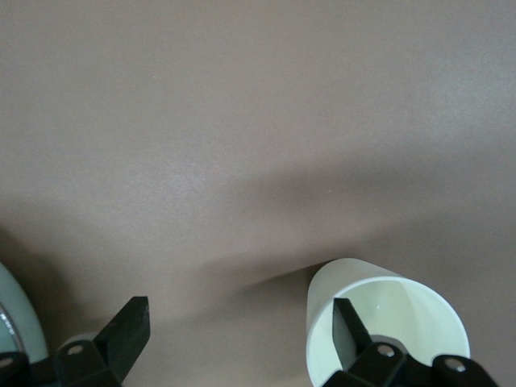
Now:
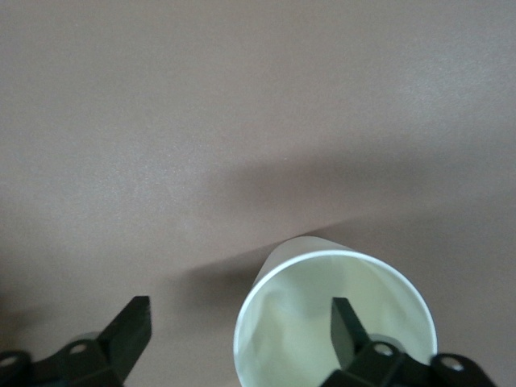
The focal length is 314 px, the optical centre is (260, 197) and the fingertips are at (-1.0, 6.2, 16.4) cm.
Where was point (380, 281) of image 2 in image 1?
[419, 299]
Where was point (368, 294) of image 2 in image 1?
[408, 310]
